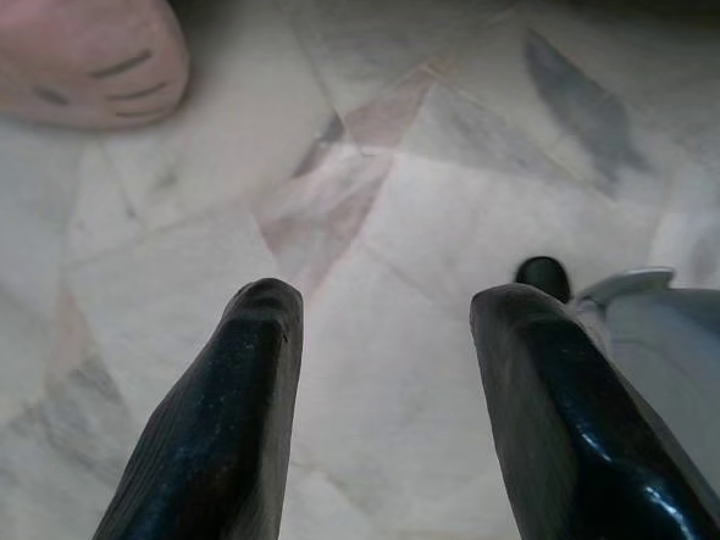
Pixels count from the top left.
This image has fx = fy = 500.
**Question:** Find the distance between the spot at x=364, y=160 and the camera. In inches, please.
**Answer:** The depth is 25.7 inches.

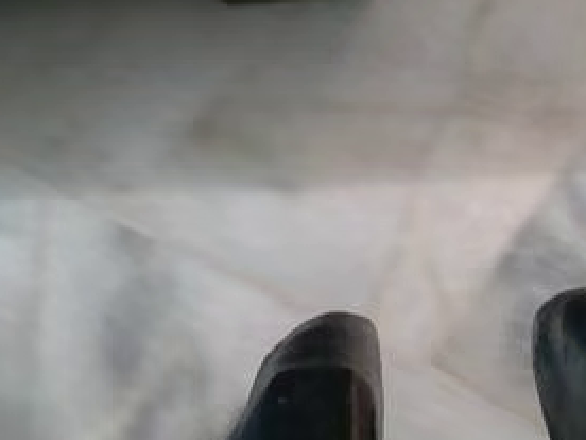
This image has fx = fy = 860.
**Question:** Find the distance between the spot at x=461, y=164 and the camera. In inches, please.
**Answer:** The depth is 25.8 inches.

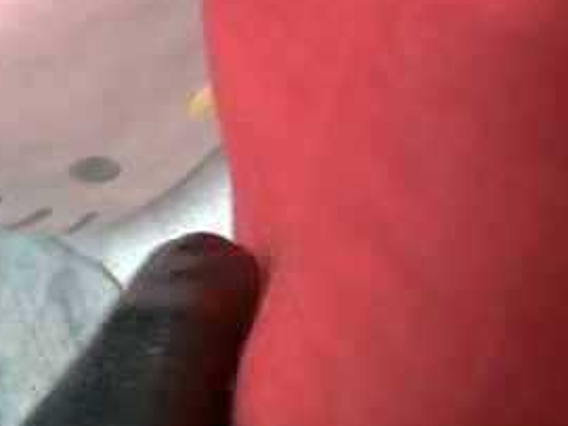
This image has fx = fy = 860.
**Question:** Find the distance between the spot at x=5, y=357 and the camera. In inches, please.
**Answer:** The depth is 33.9 inches.

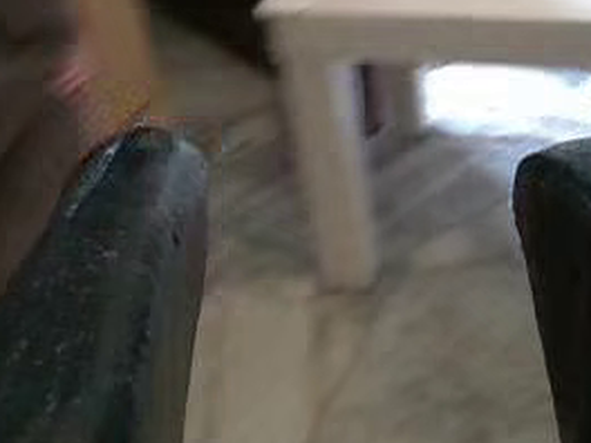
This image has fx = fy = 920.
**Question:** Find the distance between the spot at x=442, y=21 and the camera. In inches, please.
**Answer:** The depth is 30.3 inches.

